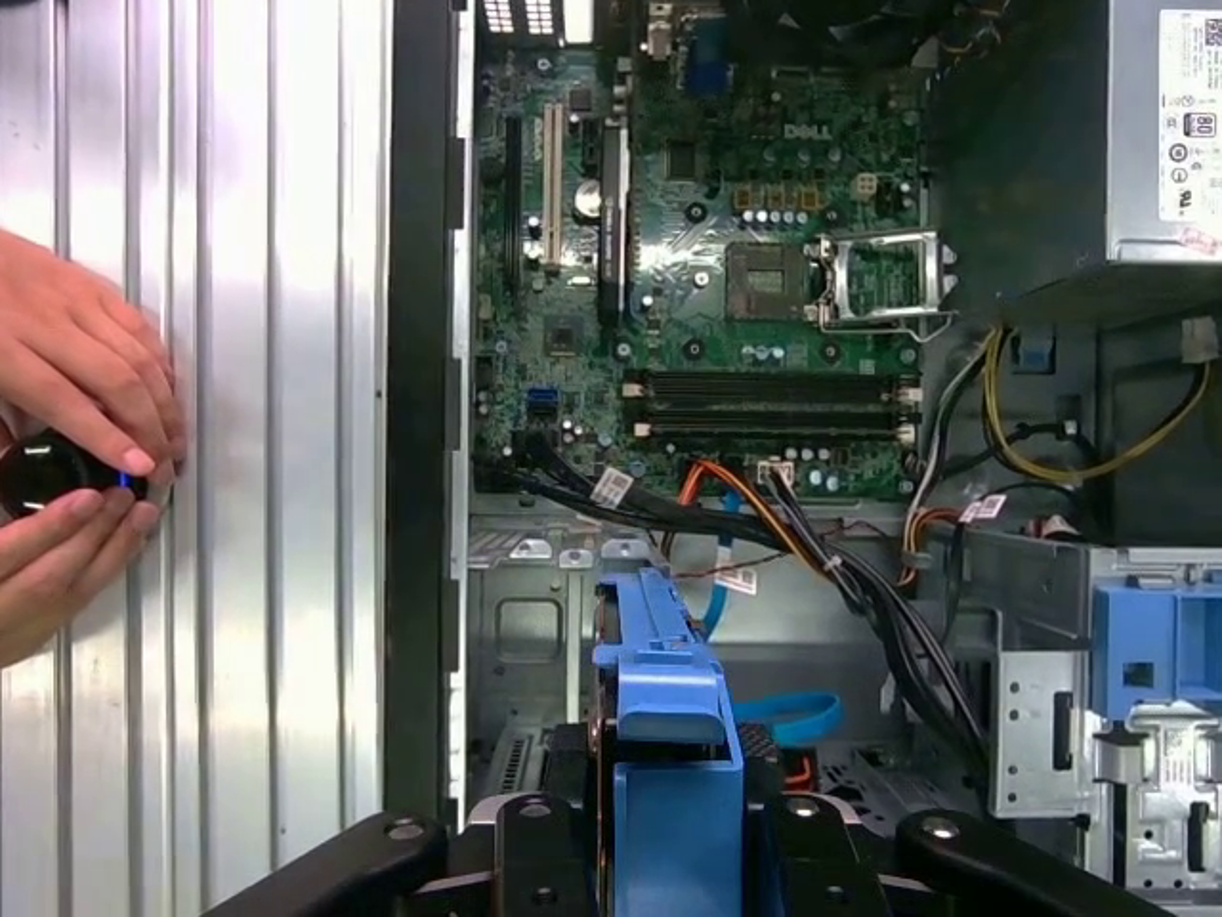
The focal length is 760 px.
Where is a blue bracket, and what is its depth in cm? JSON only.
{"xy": [676, 801], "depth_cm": 12.0}
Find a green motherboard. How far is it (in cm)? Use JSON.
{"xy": [646, 335], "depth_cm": 41.4}
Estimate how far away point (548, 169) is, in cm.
40.3
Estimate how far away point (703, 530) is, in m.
0.36
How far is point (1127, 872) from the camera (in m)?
0.28
